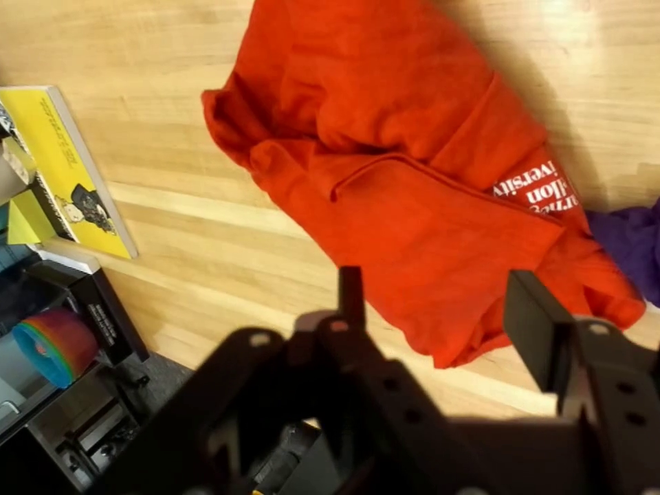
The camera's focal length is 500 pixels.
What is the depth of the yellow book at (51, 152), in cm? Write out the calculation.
True size ≈ 23.2 cm
Opposite edges: (13, 86), (112, 254)
Size in pixels = √((112 - 13)² + (254 - 86)²) = 195 px
Distance = focal length × true size / size in pixels = 500 × 23.2 / 195 = 59.5 cm
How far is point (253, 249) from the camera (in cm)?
51.1
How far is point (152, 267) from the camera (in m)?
0.67
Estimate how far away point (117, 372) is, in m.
4.43
